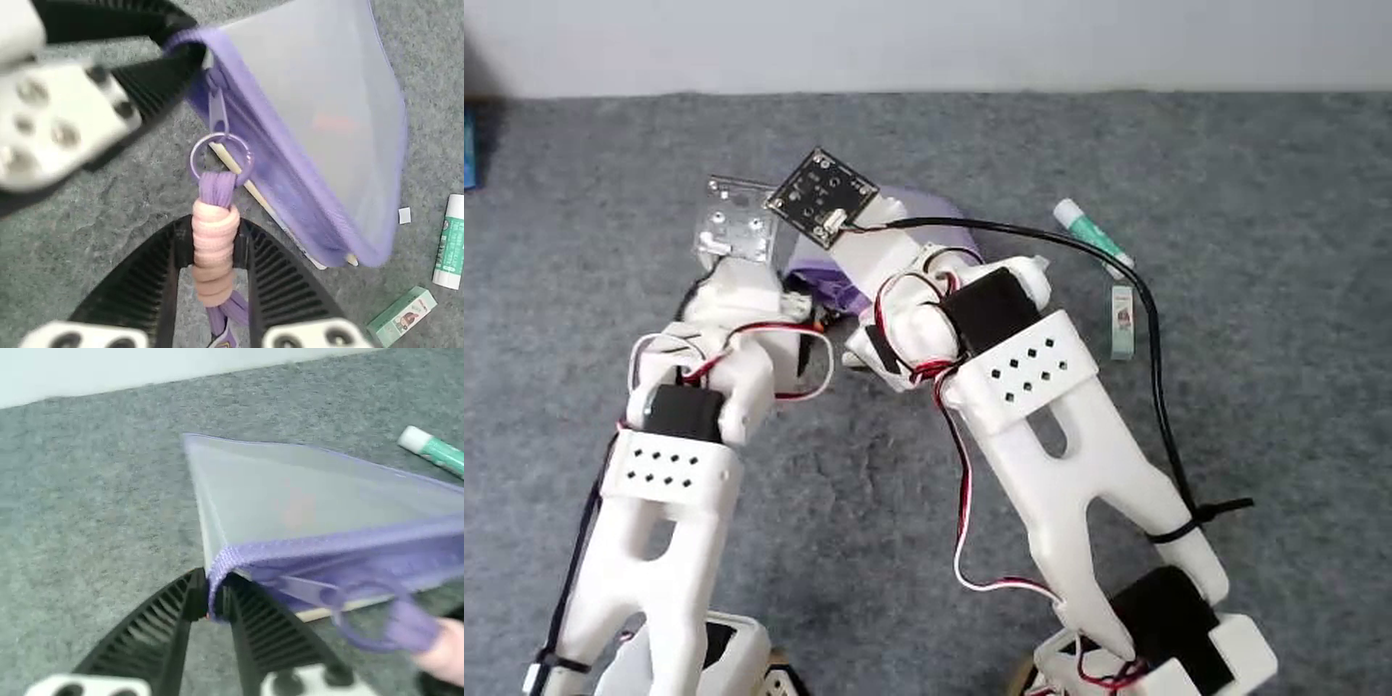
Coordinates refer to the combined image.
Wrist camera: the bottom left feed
**Question:** What's the distance between the point at 389,365 and the point at 250,594? Measure in millimetres. Digits only.
**Answer:** 260

**Question:** Compared with the point at 389,365, is the point at 238,618 closer to the camera? Return a boolean.
**Answer:** true

**Question:** If I'm looking through this camera, how far away is the point at 362,449? Measure in millimetres. Digits only.
**Answer:** 252

**Question:** Find the distance between the point at 250,594 and the camera. Measure in millimetres. Digits only.
**Answer:** 111

